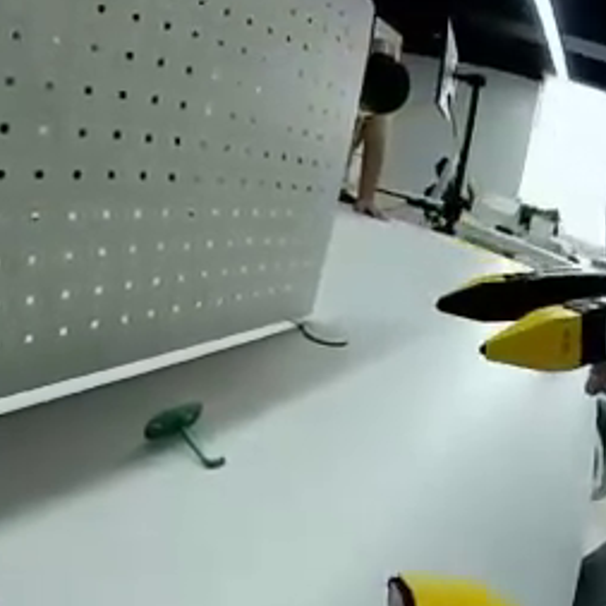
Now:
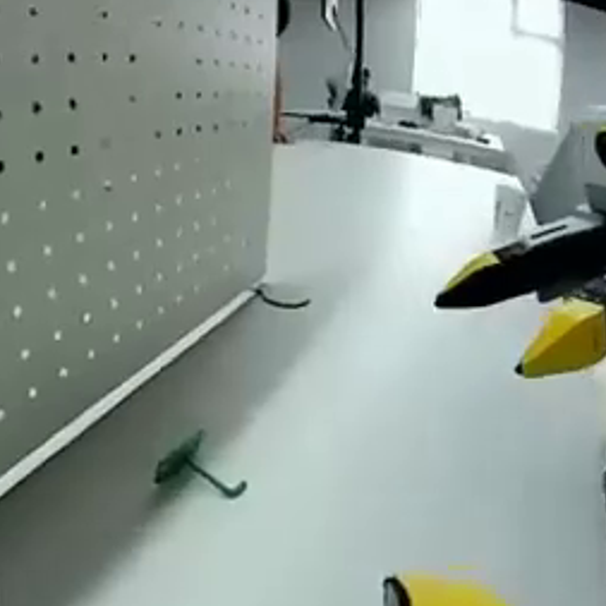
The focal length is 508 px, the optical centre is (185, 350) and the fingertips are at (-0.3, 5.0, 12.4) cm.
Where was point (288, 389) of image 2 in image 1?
[301, 404]
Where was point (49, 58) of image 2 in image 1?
[141, 58]
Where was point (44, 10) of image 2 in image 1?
[145, 18]
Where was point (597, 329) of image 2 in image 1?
[569, 334]
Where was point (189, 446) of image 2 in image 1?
[185, 415]
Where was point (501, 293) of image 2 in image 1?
[501, 313]
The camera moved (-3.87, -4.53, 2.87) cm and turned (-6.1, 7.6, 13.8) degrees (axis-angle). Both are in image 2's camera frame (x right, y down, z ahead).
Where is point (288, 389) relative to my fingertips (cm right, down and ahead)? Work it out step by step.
Same point in image 1: (301, 404)
Lens distortion: small
With the camera's turn undone = (301, 404) rotated by (6.1, -7.6, -13.8) degrees = (235, 329)
Disparity in y = 329 − 389 = -60 px
Pixels from centre = 329 − 350 = -21 px
Depth = (focal length × move down − pixels from centre × move ahead) / disparity = (508 × (-4.53) − (-21) × 2.87) / (-60) = (-2301.24 − (-60.27)) / (-60) = -2240.97 / (-60) = 37.3 cm
Right of the camera = (x − centre x) × depth / focal length = (288 − 185) × 37.3 / 508 = 7.6 cm
Down from the camera = (y − centre y) × depth / focal length = (389 − 350) × 37.3 / 508 = 2.9 cm
From the fingertips = (right, down, depth) − fingertips = (7.6, 2.9, 37.3) − (-0.3, 5.0, 12.4) = (7.9, -2.1, 24.9) cm
Is that point where the fingertips would close? no
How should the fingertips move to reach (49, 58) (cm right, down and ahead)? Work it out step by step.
Same point in image 1: (141, 58)
Lens distortion: noticeable, but triangulation still works here
With the camera's turn undone = (141, 58) rotated by (6.1, -7.6, -13.8) degrees = (-16, 1)
Disparity in x = -16 − 49 = -65 px
Pixels from centre = -16 − 185 = -201 px
Depth = (focal length × move right − pixels from centre × move ahead) / disparity = (508 × (-3.87) − (-201) × 2.87) / (-65) = (-1965.96 − (-576.87)) / (-65) = -1389.09 / (-65) = 21.4 cm
Right of the camera ≈ -6.7 cm
Down from the camera ≈ -14.4 cm
From the fingertips = (right, down, depth) − fingertips = (-6.7, -14.4, 21.4) − (-0.3, 5.0, 12.4) = (-6.4, -19.4, 9.0) cm
Is that point where the fingertips would close? no
